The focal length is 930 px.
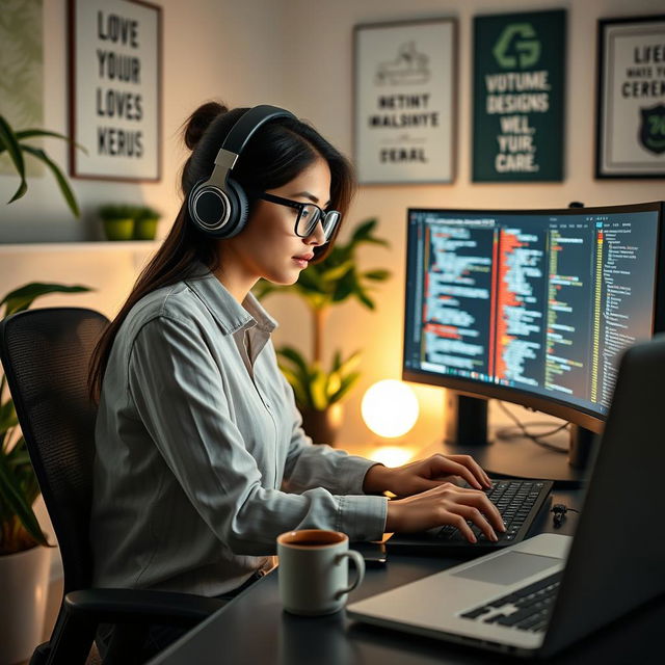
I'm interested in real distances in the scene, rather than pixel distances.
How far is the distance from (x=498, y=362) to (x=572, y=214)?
14.2 inches

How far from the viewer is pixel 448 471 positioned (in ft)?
4.66

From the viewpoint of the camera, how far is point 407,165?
12.6 ft

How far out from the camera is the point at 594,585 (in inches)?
30.8

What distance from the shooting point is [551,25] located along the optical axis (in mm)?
3547

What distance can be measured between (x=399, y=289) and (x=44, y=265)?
63.1 inches

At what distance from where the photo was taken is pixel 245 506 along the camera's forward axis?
1178mm

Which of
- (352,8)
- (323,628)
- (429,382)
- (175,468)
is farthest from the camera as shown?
(352,8)

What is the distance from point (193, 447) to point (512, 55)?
9.39ft

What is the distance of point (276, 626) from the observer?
928mm

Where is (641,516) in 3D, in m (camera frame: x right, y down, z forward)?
(0.26, 0.16, 0.79)

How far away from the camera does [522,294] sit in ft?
5.92

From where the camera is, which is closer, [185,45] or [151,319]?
[151,319]

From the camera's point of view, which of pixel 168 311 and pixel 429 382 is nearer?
pixel 168 311

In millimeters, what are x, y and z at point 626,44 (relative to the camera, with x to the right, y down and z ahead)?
(1087, -1068, 3434)

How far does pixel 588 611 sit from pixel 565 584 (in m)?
0.07

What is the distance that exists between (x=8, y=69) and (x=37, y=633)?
1.55 m

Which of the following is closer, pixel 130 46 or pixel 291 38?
pixel 130 46

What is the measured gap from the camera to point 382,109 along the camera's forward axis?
387 centimetres

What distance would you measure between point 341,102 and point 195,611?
3.19m

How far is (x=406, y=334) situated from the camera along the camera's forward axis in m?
2.07

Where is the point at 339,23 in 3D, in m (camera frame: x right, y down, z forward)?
(0.03, -1.31, 3.93)

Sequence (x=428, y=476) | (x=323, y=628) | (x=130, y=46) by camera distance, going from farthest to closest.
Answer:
1. (x=130, y=46)
2. (x=428, y=476)
3. (x=323, y=628)
